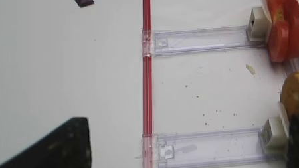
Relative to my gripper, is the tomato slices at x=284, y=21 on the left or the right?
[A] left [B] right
[B]
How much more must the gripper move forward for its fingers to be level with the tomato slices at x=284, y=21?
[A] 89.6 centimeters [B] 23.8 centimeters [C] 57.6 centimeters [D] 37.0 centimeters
[B]
